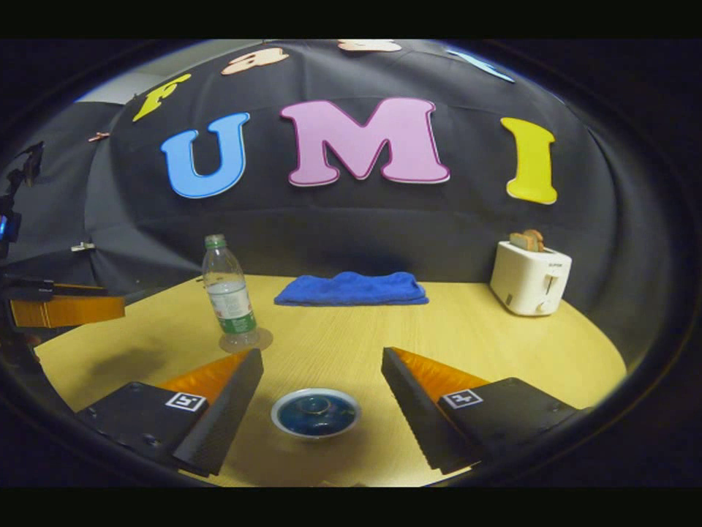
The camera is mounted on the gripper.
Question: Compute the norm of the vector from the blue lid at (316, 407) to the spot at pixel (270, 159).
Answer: 56.6 cm

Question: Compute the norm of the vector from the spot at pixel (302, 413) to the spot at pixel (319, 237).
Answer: 46.1 cm

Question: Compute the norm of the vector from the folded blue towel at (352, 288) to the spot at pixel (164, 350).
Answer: 41.7 cm

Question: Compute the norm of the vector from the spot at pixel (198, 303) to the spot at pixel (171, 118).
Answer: 66.6 cm

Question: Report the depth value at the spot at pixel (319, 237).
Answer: 57.4 cm

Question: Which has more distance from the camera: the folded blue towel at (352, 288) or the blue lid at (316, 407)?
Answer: The folded blue towel

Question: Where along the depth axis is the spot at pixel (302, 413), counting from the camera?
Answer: 18.2 cm

